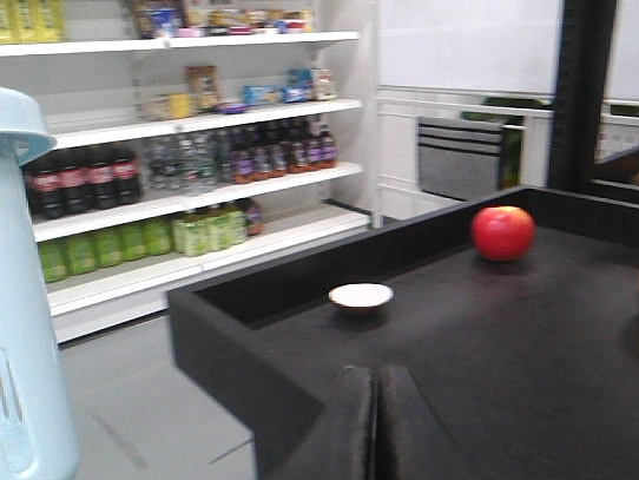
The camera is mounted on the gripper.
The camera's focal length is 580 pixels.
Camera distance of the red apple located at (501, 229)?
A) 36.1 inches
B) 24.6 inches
A
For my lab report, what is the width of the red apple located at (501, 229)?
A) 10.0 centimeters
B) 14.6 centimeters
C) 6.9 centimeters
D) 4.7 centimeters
A
